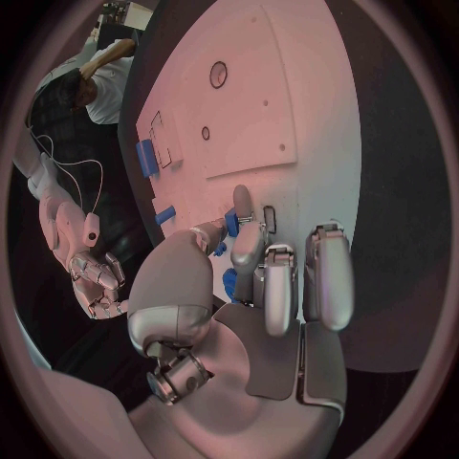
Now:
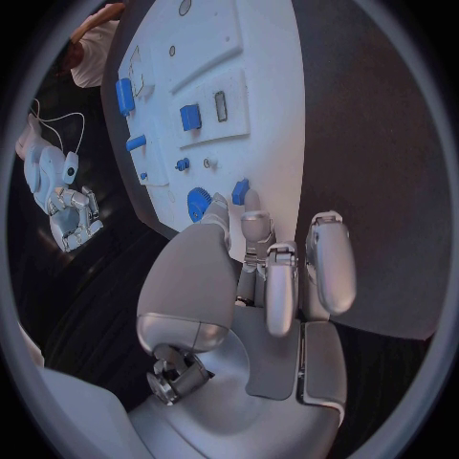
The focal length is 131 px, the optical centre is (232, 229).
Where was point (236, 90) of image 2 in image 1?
[287, 208]
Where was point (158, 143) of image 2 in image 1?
[189, 219]
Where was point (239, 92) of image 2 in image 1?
[290, 211]
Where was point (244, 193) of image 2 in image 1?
hidden
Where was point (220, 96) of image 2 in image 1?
[269, 209]
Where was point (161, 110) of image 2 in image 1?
[193, 190]
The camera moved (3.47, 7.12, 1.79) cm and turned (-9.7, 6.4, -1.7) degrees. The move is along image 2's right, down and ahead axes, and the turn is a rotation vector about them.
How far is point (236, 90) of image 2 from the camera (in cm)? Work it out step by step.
In image 1: (287, 208)
Lens distortion: small
Corrected for the turn = (287, 208) rotated by (9.7, -6.4, 1.7) degrees = (273, 187)
Parallax in y = 187 − 90 = 97 px
Pixels from centre = 187 − 229 = -42 px
Depth = (focal length × move down − pixels from centre × move ahead) / parallax = (131 × 7.12 − (-42) × 1.79) / 97 = (932.72 − (-75.18)) / 97 = 1007.9 / 97 = 10.4 cm
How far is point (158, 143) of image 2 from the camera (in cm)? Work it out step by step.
In image 1: (189, 219)
Lens distortion: too large to triangulate
Estimated depth ≈ 19.8 cm
